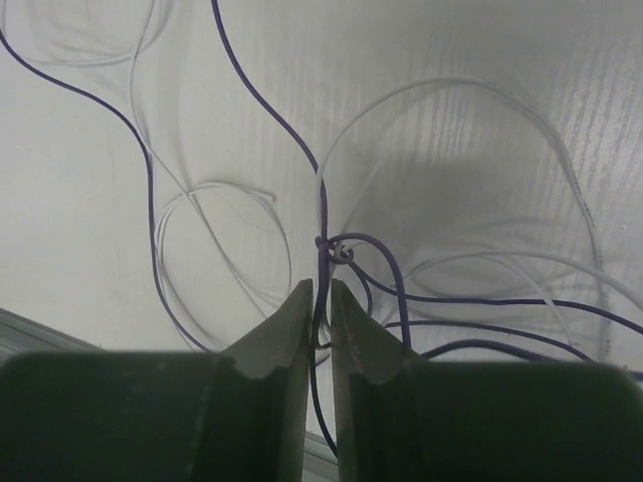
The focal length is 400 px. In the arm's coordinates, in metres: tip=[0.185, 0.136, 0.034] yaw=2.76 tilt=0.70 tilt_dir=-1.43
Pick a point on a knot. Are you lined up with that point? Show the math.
Knot: at (345, 258)
Going straight down, the gripper lands at: (351, 262)
Offset right in the picture ~ -0.004 m
Offset up in the picture ~ 0.001 m
Picture right, in the arm's axes = (cos(yaw), sin(yaw)) = (cos(2.76), sin(2.76)) = (-0.928, 0.372)
Picture up, in the arm's axes = (-sin(yaw), cos(yaw)) = (-0.372, -0.928)
Move = offset right * picture right + offset up * picture up = -0.004 * (-0.928, 0.372) + 0.001 * (-0.372, -0.928) = (0.003, -0.002) m
Target = tip + move = (0.185, 0.136) + (0.003, -0.002) = (0.188, 0.134) m
Length of the move = sqrt(0.003**2 + (-0.002)**2) = 0.004 m
Lined up (within 0.02 m)? 0.004 < 0.02, so yes
